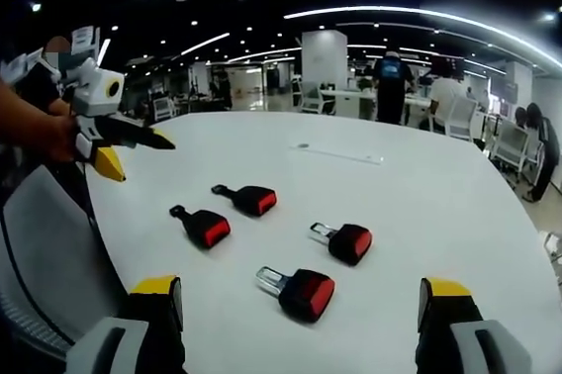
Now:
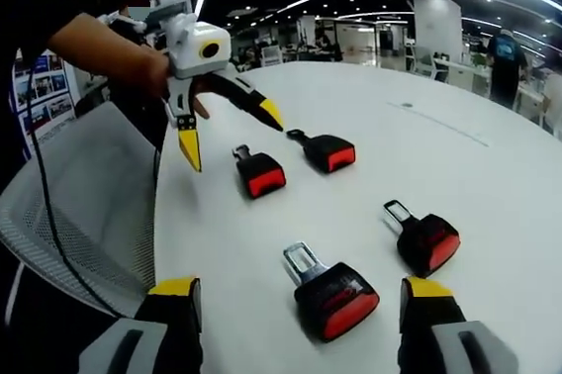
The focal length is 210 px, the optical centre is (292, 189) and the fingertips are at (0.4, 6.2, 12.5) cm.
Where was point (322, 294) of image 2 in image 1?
[297, 292]
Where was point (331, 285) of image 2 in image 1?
[301, 284]
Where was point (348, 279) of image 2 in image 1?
[309, 275]
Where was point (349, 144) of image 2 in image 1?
[270, 190]
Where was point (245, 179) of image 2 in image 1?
[197, 234]
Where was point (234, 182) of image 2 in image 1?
[186, 239]
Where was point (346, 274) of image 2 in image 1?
[307, 274]
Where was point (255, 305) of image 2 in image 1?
[250, 318]
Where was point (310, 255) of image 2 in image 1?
[275, 272]
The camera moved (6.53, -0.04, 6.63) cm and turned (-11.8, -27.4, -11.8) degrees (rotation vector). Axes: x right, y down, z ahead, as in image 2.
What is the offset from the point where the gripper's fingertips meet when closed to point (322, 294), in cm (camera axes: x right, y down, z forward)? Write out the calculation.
Same point in image 1: (297, 292)
Lens distortion: small
Corrected for the turn = (297, 292) rotated by (11.8, 27.4, 11.8) degrees = (383, 260)
Parallax in x = 383 − 322 = 61 px
Pixels from centre = 383 − 292 = 91 px
Depth = (focal length × move right − pixels from centre × move ahead) / parallax = (210 × 6.53 − 91 × 6.63) / 61 = (1371.3 − 603.33) / 61 = 767.97 / 61 = 12.6 cm
Right of the camera ≈ 2.0 cm
Down from the camera ≈ 6.9 cm
Offset = (right, down, depth) − fingertips = (2.0, 6.9, 12.6) − (0.4, 6.2, 12.5) = (1.6, 0.7, 0.1) cm
Between the fingers? yes
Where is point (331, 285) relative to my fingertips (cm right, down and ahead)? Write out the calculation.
Same point in image 1: (301, 284)
Lens distortion: too large to triangulate
Estimated depth ≈ 13.3 cm
Right of the camera ≈ 2.8 cm
Down from the camera ≈ 6.6 cm
Offset = (right, down, depth) − fingertips = (2.8, 6.6, 13.3) − (0.4, 6.2, 12.5) = (2.4, 0.4, 0.8) cm
Between the fingers? maybe
